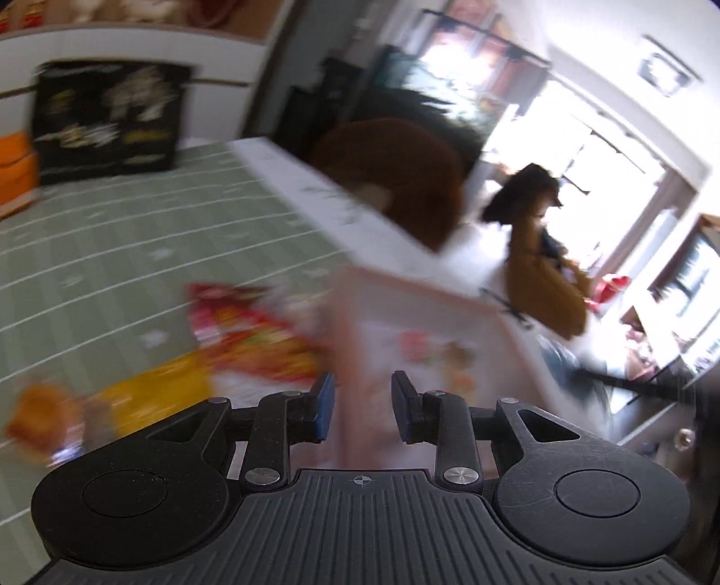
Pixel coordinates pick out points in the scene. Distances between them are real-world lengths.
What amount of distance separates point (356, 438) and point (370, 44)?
247.2cm

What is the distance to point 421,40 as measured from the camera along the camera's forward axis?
2034mm

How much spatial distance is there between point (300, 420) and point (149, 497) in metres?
0.051

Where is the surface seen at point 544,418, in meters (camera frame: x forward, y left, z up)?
(0.080, -0.052, -0.034)

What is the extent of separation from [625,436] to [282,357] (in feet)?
8.265

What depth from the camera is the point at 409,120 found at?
1903mm

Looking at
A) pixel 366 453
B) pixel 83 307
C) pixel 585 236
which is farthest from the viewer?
pixel 585 236

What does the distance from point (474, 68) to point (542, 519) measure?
297.3 centimetres

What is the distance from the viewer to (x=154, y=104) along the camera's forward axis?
1.087ft

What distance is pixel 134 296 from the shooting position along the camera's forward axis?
0.806 ft

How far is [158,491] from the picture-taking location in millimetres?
49

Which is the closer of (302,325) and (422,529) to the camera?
(422,529)

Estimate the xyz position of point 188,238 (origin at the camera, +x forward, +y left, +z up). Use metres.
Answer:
(0.327, 0.185, 0.064)

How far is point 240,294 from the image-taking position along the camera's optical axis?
0.939ft

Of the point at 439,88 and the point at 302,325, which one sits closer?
the point at 302,325

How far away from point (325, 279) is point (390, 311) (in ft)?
0.288

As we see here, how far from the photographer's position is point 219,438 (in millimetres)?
77

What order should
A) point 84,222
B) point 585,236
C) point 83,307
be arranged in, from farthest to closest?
1. point 585,236
2. point 84,222
3. point 83,307

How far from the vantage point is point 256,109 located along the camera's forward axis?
2.683 m

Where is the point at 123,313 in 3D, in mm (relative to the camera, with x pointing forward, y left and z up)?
(228, 195, -13)

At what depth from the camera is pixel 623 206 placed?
11.102ft

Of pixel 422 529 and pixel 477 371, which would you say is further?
pixel 477 371

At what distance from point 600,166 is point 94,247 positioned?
16.776 feet
